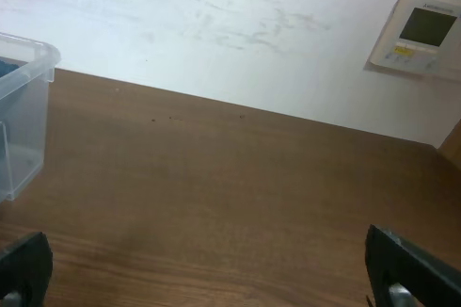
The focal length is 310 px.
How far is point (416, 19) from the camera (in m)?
0.548
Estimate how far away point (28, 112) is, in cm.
28.8
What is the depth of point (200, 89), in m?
0.630
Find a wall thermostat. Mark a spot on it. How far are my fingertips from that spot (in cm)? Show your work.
Where the fingertips would meet: pixel (195, 248), depth ≈ 9.5 cm
Wall thermostat: pixel (425, 46), depth ≈ 57.2 cm
Forward = object depth − fingertip depth = 57.2 − 9.5 = 47.7 cm
Right of the fingertips ≈ 43.6 cm
Down from the fingertips ≈ -20.5 cm
Distance = √(forward² + right² + down²) = √(47.7² + 43.6² + (-20.5)²) = 67.8 cm
